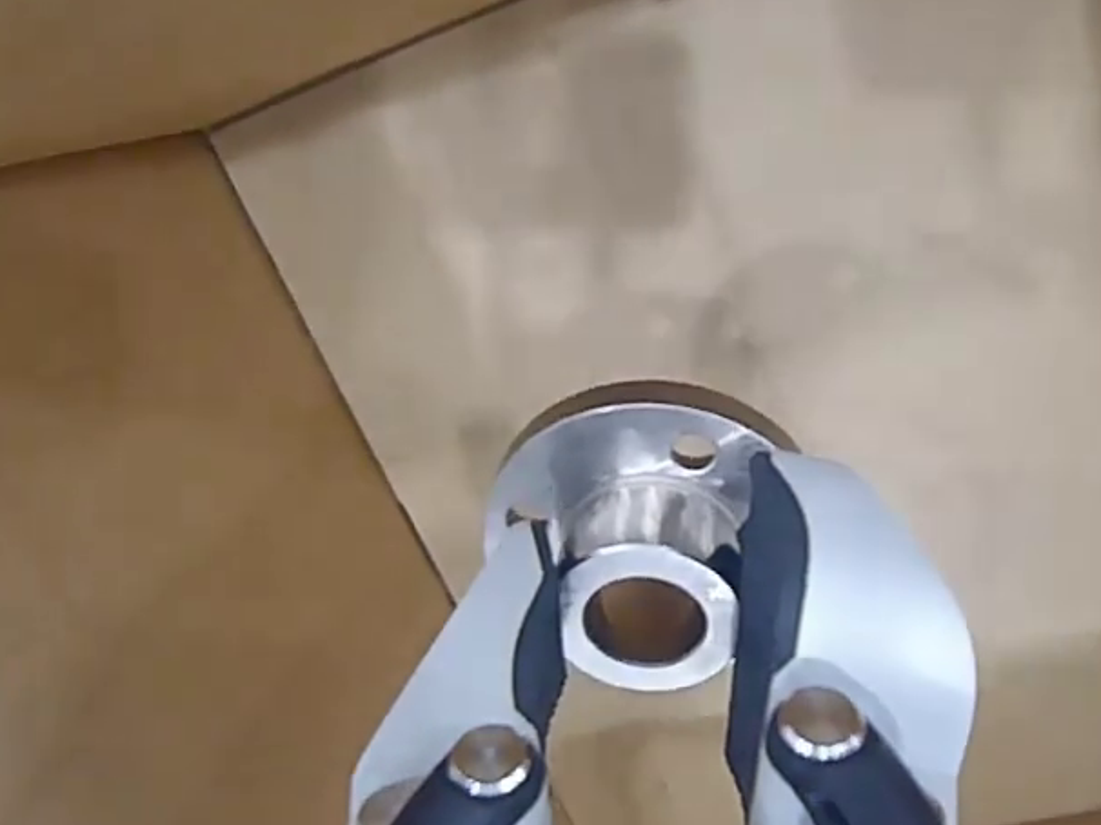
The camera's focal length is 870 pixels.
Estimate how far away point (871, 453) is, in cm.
23.7
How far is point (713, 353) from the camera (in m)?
0.226
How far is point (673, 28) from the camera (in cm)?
18.9
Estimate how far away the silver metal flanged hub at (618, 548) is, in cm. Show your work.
Real size ≈ 4.4 cm
Edges: (585, 671), (663, 384)
Apparent size = √((663 − 585)² + (671 − 384)²) = 297 px
Distance = focal length × real size ÷ apparent size = 870 × 4.4 ÷ 297 = 12.9 cm
